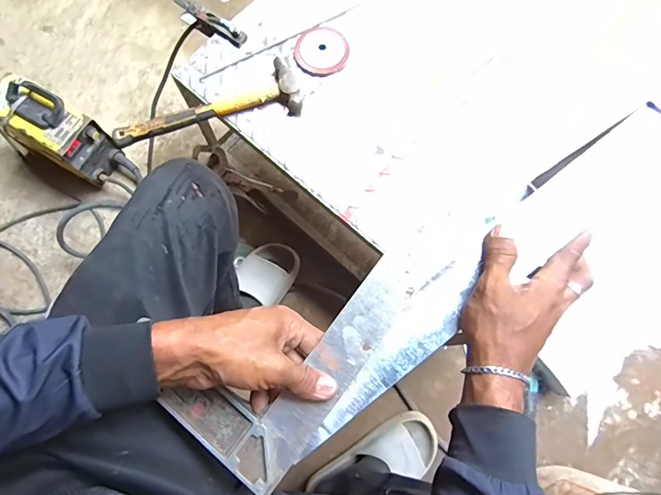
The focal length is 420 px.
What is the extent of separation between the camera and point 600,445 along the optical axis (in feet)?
2.885

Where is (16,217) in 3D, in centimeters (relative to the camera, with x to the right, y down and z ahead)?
(-73.5, -6.9, 94.3)

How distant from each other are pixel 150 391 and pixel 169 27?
1097mm

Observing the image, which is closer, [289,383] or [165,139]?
[289,383]

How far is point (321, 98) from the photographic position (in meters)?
0.708

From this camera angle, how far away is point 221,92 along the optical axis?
704mm

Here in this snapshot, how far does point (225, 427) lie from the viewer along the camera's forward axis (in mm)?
363

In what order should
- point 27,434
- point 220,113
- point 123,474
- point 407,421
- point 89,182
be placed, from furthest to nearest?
point 89,182 → point 407,421 → point 220,113 → point 123,474 → point 27,434

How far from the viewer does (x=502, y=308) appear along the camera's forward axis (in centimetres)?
33.8

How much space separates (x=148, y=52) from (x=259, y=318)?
3.387 ft

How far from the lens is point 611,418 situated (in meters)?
0.890

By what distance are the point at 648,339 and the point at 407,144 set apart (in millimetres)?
697

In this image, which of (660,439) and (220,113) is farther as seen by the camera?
(660,439)

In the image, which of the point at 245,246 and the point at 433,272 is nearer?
the point at 433,272

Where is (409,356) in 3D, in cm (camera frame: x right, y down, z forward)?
(6.7, 9.3, 36.4)

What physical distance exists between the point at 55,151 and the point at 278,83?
49.1cm

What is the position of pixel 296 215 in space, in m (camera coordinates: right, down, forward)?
(-0.081, -0.074, 0.962)

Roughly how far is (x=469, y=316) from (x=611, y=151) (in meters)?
0.912

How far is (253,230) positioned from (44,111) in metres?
0.491

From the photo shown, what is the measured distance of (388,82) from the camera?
723 millimetres

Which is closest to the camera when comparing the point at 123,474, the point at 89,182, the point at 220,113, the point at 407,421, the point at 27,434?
the point at 27,434

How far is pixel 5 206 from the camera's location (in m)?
0.957

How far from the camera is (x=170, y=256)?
1.349ft
